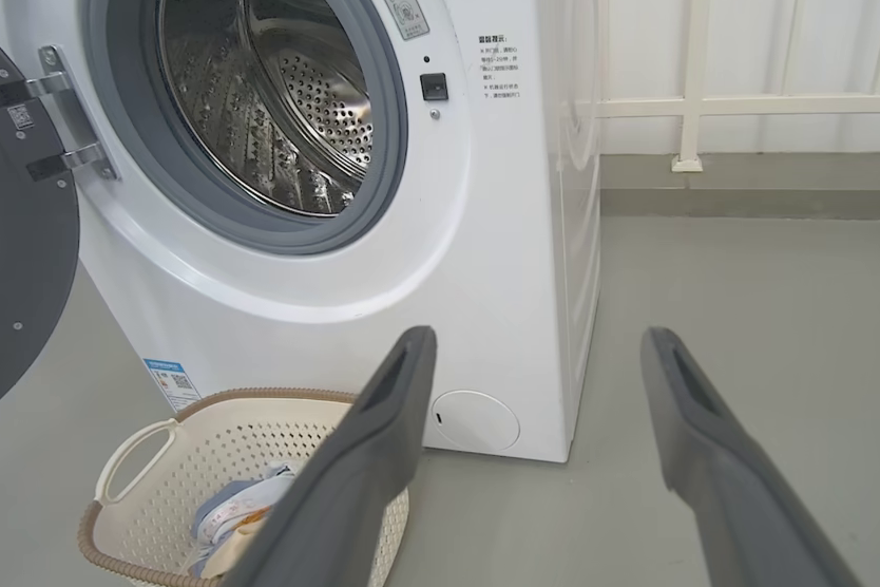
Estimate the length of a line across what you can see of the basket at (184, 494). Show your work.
Physical size ~ 21.7 cm
Endpoints: (123, 577), (261, 390)
Apparent size = sqrt((261 - 123)**2 + (577 - 390)**2) = 232 px
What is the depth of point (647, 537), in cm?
54.5
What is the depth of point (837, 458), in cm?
60.2
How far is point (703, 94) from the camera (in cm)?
115.4
